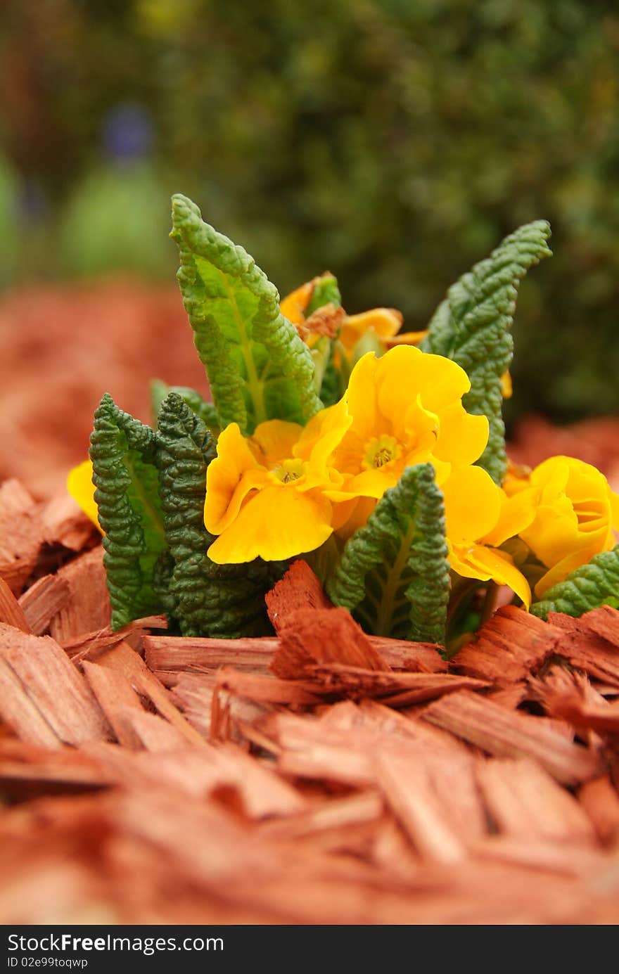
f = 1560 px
the wood chip located at (512, 736) length (meters): 0.042
the yellow flower petal located at (274, 527) real-world length (meters): 0.032
the yellow flower petal located at (274, 527) z-depth (meters): 0.384
the yellow primrose bloom located at (274, 488) len (meters): 0.051
distance camera to the wood chip located at (512, 736) (meters): 0.363
